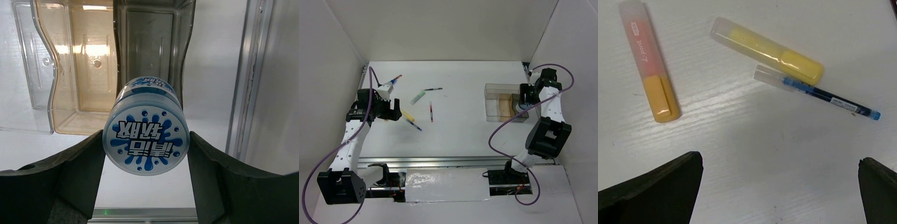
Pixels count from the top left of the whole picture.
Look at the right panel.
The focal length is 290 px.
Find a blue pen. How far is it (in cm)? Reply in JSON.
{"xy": [816, 94], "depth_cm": 30.2}
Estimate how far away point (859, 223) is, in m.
0.328
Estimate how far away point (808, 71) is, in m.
0.292
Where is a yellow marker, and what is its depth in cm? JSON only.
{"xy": [766, 50], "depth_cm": 28.8}
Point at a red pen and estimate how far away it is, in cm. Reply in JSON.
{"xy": [896, 1], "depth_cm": 30.4}
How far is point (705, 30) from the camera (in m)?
0.289
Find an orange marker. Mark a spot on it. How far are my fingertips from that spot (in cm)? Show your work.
Where the fingertips would meet: pixel (778, 160), depth ≈ 14.9 cm
Orange marker: pixel (649, 60), depth ≈ 27.5 cm
Ahead = object depth - fingertip depth = 27.5 - 14.9 = 12.6 cm
Right of the fingertips ≈ -12.9 cm
Down from the fingertips ≈ -8.2 cm
Straight-line distance = sqrt(ahead^2 + right^2 + down^2) = sqrt(12.6^2 + (-12.9)^2 + (-8.2)^2) = 19.8 cm
